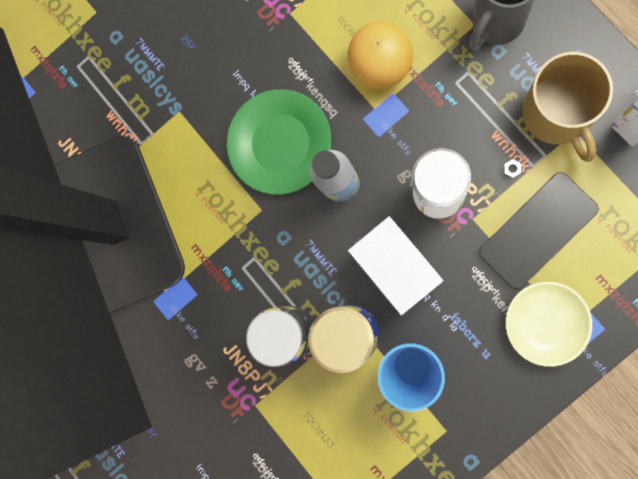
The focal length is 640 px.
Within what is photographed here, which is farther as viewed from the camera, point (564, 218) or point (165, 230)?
point (165, 230)

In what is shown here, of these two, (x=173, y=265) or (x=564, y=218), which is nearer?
(x=564, y=218)

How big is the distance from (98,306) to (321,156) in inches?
12.59

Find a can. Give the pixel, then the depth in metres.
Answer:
[440,183], 0.708 metres

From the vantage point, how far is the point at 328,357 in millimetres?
725

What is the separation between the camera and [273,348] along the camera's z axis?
735mm

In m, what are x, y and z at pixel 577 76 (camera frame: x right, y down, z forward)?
(0.322, -0.204, 0.789)

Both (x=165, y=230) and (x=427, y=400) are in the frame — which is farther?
(x=165, y=230)

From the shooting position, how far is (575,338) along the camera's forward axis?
2.551 ft

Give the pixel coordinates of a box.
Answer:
[396, 266]

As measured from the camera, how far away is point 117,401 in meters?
0.727

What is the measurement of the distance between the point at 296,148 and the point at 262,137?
1.92 inches

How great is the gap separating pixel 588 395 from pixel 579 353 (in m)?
0.963

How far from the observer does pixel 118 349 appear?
0.779 metres

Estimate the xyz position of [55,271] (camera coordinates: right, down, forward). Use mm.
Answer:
(-287, 35, 720)

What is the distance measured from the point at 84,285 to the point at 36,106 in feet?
1.037

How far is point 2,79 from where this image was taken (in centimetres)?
79.3

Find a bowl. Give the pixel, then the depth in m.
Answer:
(548, 324), 0.789 m

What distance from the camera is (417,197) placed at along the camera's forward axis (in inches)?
28.61

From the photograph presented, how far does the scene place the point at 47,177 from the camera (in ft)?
2.605
